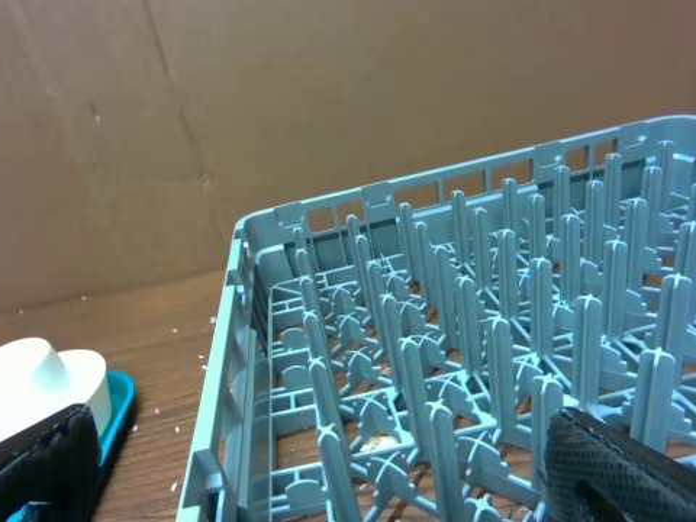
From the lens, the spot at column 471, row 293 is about 31.4 cm away.
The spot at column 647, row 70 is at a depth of 57.0 cm.
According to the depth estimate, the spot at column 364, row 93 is 55.5 cm from the camera.
